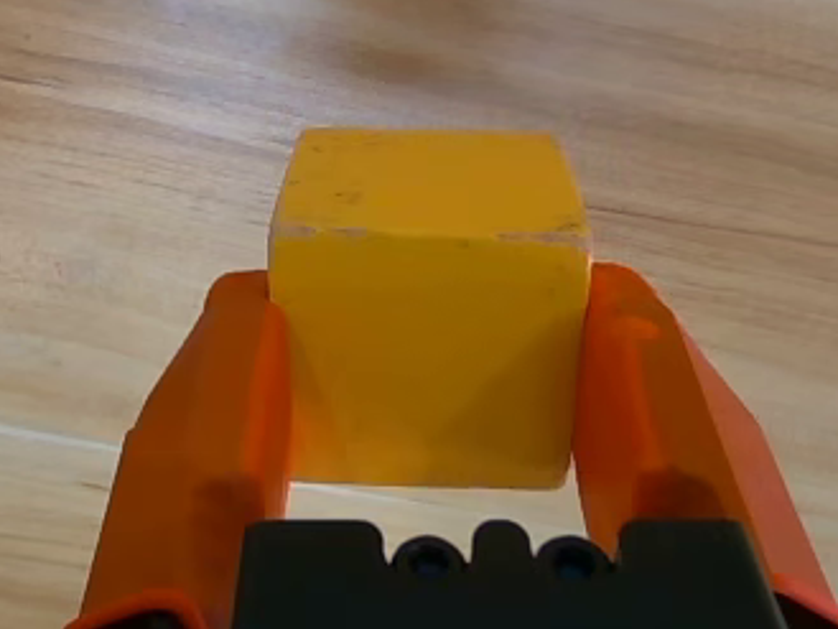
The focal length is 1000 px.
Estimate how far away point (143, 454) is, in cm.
10.5
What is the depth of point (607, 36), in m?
0.22
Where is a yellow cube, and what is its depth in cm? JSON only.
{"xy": [429, 253], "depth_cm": 12.5}
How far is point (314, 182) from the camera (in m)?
0.14
